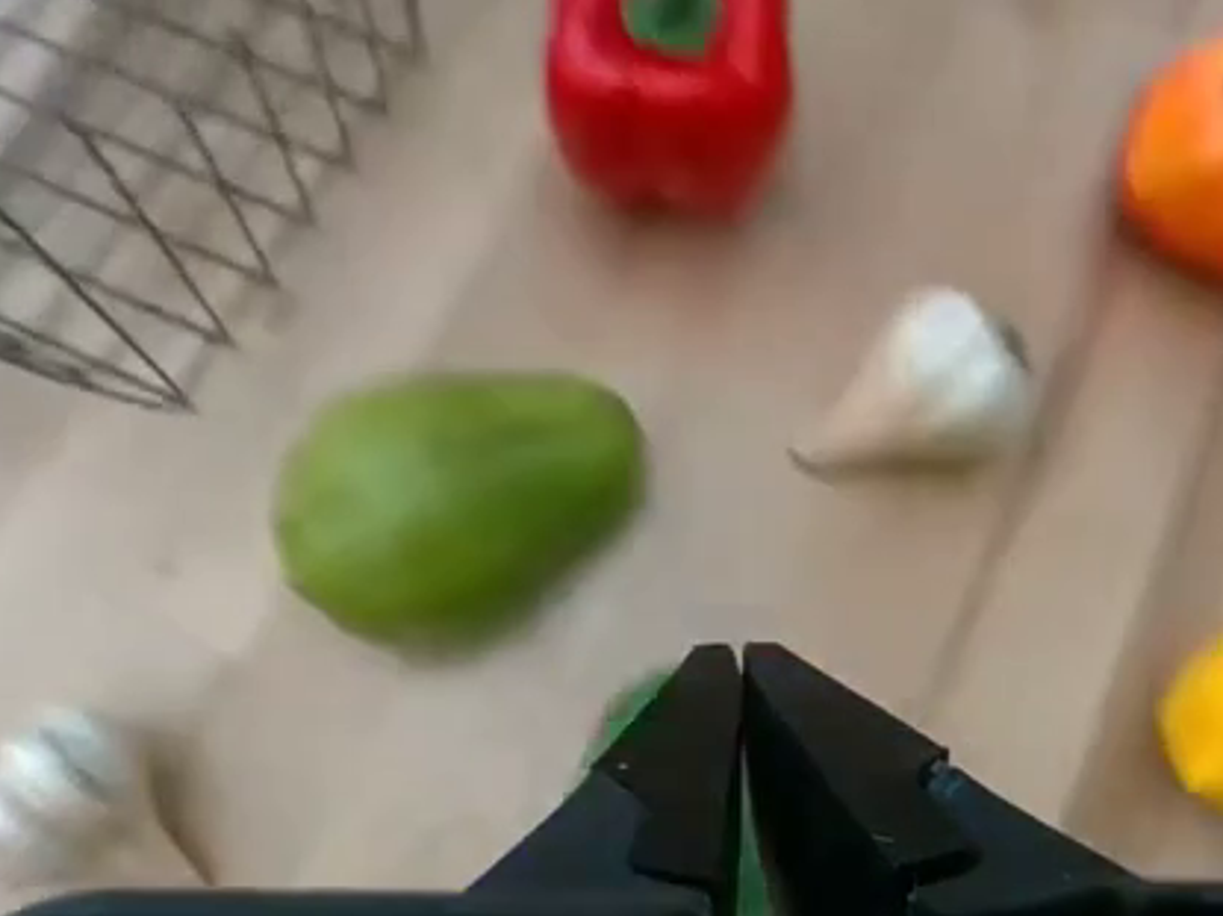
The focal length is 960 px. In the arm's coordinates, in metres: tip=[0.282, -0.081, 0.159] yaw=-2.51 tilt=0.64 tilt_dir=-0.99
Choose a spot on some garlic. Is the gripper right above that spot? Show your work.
Garlic: pixel (932, 404)
Going straight down, the gripper lands at: (659, 769)
Gap right in the image ≈ 0.075 m
Gap up in the image ≈ 0.096 m
Image right, in the arm's axes = (cos(yaw), sin(yaw)) = (cos(-2.51), sin(-2.51)) = (-0.807, -0.590)
Image up, in the arm's axes = (-sin(yaw), cos(yaw)) = (0.590, -0.807)
Move = gap right × image right + gap up × image up = 0.075 × (-0.807, -0.590) + 0.096 × (0.590, -0.807) = (-0.004, -0.122) m
Goal = tip + move = (0.282, -0.081) + (-0.004, -0.122) = (0.278, -0.203) m
Distance to move = √((-0.004)² + (-0.122)²) = 0.122 m
Lined up (within 0.02 m)? 0.122 ≥ 0.02, so no
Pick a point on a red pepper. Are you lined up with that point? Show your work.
Red pepper: pixel (670, 60)
Going straight down, the gripper lands at: (659, 769)
Gap right in the image ≈ 0.002 m
Gap up in the image ≈ 0.183 m
Image right, in the arm's axes = (cos(yaw), sin(yaw)) = (cos(-2.51), sin(-2.51)) = (-0.807, -0.590)
Image up, in the arm's axes = (-sin(yaw), cos(yaw)) = (0.590, -0.807)
Move = gap right × image right + gap up × image up = 0.002 × (-0.807, -0.590) + 0.183 × (0.590, -0.807) = (0.106, -0.149) m
Goal = tip + move = (0.282, -0.081) + (0.106, -0.149) = (0.388, -0.230) m
Distance to move = √(0.106² + (-0.149)²) = 0.183 m
Lined up (within 0.02 m)? 0.183 ≥ 0.02, so no
